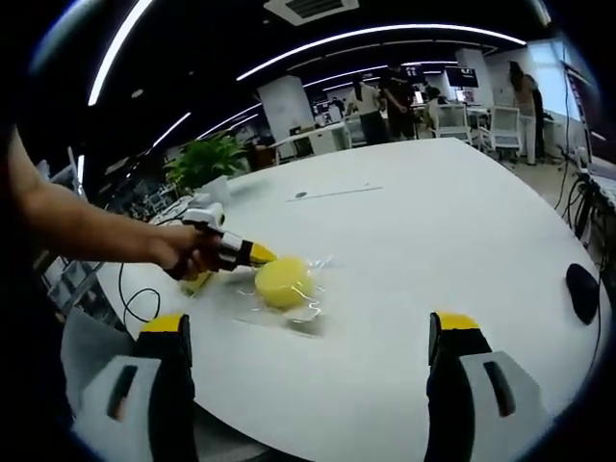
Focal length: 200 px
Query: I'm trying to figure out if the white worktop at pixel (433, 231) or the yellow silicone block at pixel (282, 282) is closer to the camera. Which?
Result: Should be the yellow silicone block.
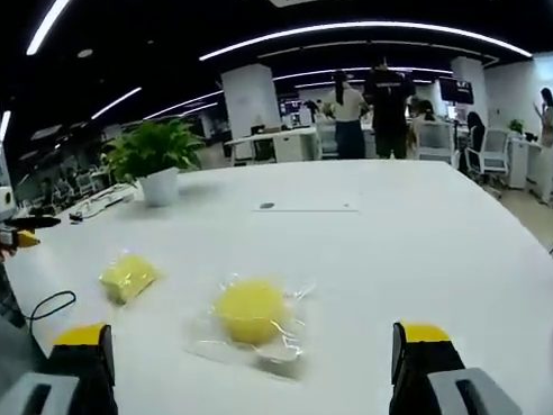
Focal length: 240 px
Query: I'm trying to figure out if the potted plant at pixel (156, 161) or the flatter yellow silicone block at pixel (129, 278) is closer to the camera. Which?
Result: Should be the flatter yellow silicone block.
